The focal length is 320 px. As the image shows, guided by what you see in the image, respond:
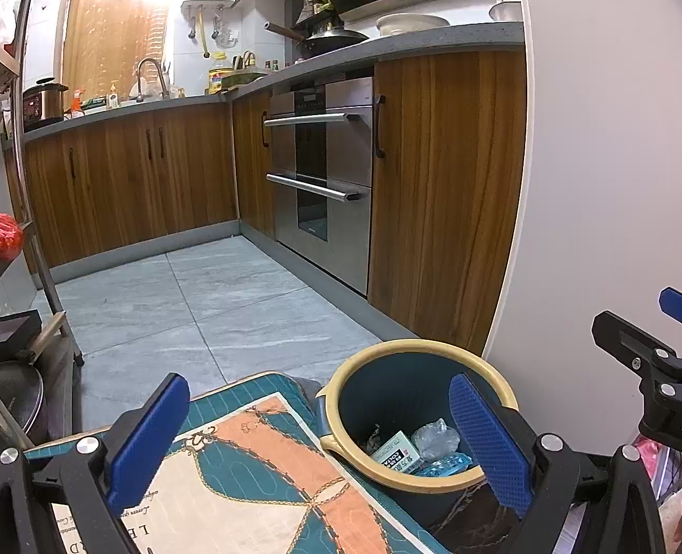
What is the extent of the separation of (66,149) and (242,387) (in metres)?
1.462

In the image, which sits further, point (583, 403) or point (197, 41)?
point (197, 41)

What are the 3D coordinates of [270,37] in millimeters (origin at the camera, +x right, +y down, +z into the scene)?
(-422, -1579, 1658)

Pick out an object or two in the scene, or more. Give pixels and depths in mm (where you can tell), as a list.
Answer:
- crumpled clear plastic wrap [434, 436]
- small green-and-white box [397, 452]: 444 mm
- oven [321, 180]: 960 mm

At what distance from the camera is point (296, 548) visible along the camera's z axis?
9.02 inches

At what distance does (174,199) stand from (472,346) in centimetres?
147.9

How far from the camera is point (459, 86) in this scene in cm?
50.1

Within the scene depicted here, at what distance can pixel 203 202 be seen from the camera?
1.552 meters

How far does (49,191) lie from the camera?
39.93 inches

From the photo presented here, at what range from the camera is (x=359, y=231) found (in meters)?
0.874

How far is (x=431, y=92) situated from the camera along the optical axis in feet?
1.824

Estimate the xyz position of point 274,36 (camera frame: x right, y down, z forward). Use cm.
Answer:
(-40.0, -159.3, 166.6)

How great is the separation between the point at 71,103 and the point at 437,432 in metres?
2.331

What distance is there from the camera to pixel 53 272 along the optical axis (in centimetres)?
114.8

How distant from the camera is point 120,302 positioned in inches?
42.04

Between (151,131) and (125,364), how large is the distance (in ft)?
3.636

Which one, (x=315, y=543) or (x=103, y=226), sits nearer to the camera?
(x=315, y=543)
